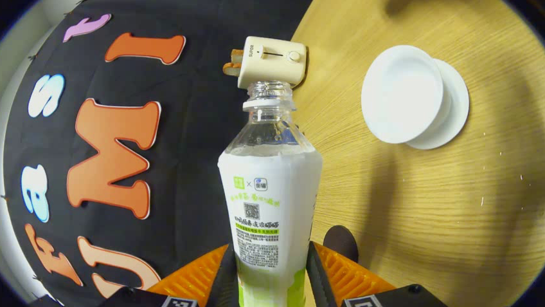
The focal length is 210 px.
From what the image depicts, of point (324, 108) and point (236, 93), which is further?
point (236, 93)

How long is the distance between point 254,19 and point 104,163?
721mm

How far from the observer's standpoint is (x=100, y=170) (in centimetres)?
43.4

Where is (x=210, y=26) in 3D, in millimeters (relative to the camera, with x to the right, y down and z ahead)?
(-200, -478, 536)

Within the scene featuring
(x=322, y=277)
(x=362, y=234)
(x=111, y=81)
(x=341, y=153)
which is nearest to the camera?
(x=322, y=277)

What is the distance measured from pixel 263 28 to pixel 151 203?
2.428 ft

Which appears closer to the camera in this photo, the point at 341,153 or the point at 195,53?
the point at 341,153

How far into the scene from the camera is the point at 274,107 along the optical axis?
113 millimetres

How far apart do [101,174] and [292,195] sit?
60.1 centimetres

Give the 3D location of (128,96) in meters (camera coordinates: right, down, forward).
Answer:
(-0.412, -0.193, 0.464)

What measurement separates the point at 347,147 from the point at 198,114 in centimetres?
42.7

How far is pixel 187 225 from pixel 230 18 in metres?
0.77

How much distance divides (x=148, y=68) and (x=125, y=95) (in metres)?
0.11

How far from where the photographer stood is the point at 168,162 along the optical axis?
517 millimetres

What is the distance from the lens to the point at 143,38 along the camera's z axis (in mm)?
455

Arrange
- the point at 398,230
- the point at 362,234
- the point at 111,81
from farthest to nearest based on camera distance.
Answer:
the point at 111,81 → the point at 362,234 → the point at 398,230

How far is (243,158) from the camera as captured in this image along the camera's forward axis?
98mm

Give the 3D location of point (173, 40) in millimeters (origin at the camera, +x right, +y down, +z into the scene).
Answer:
(-304, -407, 498)

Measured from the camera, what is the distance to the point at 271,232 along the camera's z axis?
0.10 metres

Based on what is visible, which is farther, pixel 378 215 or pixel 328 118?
pixel 328 118

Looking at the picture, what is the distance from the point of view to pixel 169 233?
0.49 metres

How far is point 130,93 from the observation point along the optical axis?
0.47 m

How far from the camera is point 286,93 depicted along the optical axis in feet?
0.39
